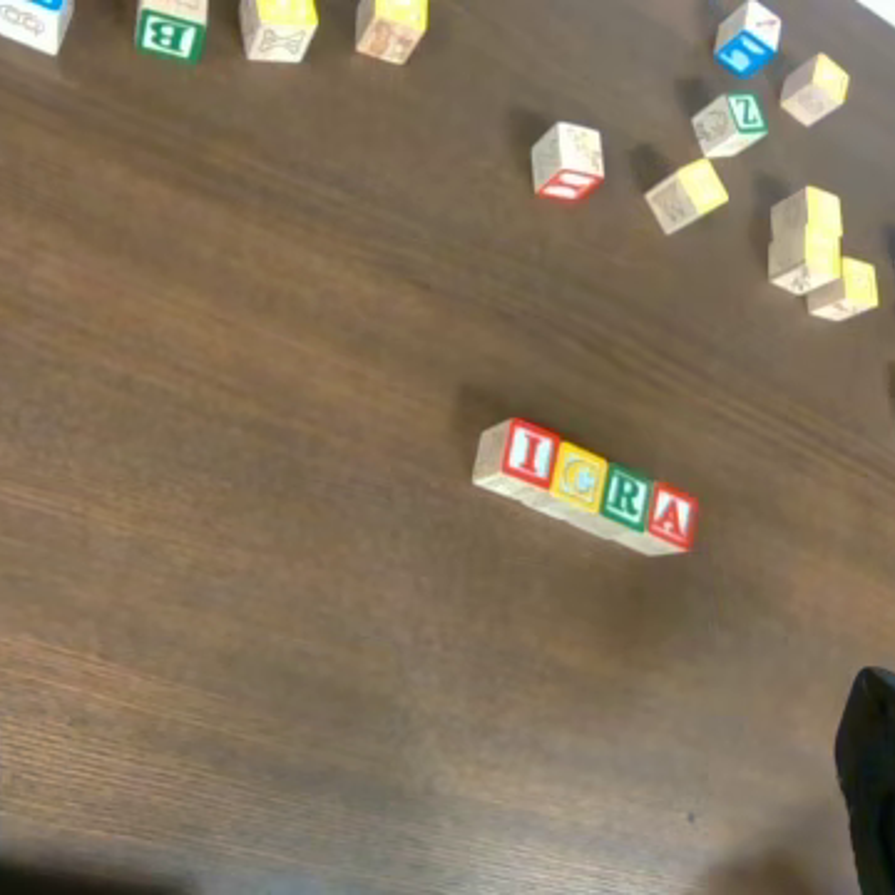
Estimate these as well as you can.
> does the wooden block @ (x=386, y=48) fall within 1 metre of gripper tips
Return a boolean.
true
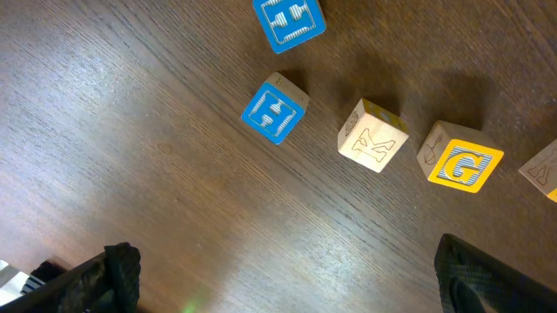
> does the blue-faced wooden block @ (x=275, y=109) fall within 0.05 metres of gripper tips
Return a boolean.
false
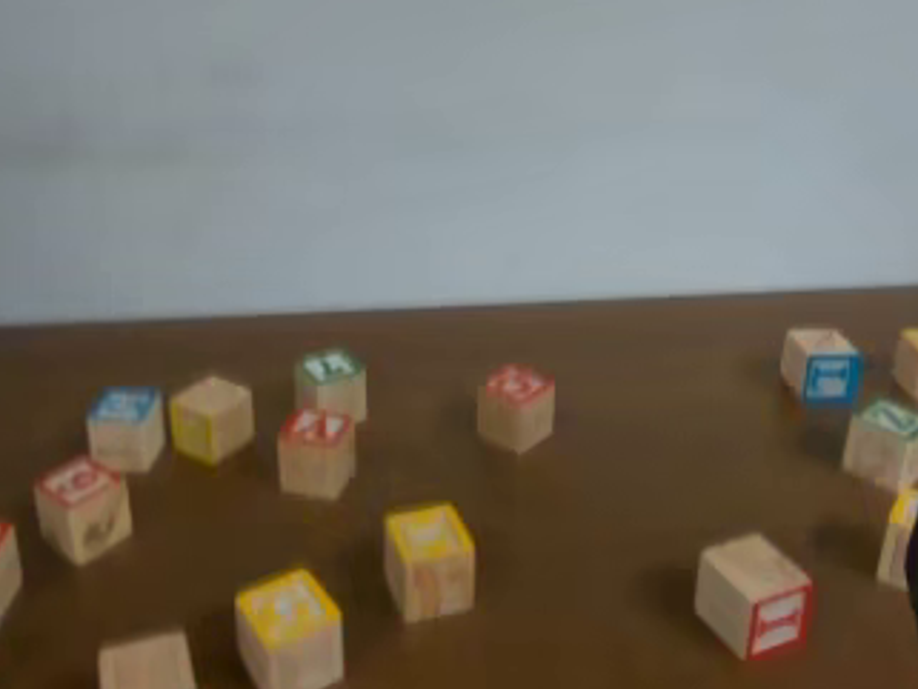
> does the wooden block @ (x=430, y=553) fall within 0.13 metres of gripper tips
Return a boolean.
false
